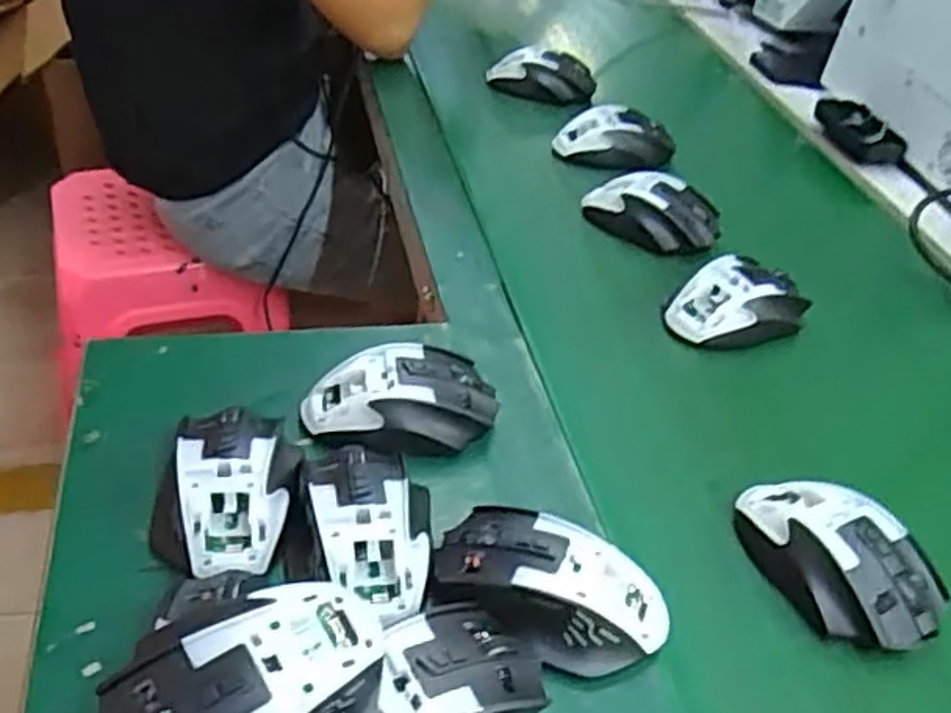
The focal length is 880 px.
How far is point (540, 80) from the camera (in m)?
0.929
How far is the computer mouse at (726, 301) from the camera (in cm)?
65.3
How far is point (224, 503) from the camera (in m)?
0.462
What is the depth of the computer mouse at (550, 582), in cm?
44.1
